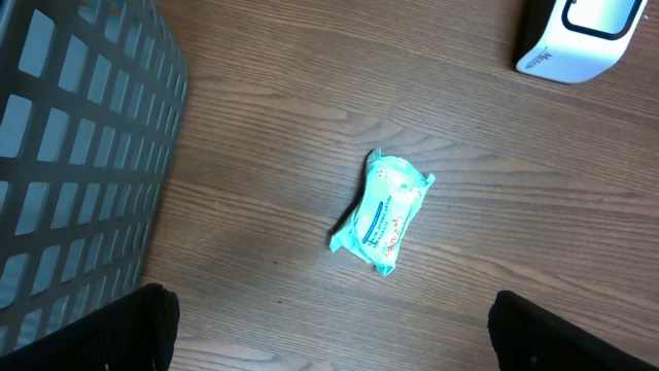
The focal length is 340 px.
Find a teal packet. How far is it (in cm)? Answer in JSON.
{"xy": [369, 235], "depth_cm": 35.3}
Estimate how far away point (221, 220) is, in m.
0.375
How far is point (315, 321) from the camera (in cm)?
37.8
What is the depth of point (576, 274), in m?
0.400
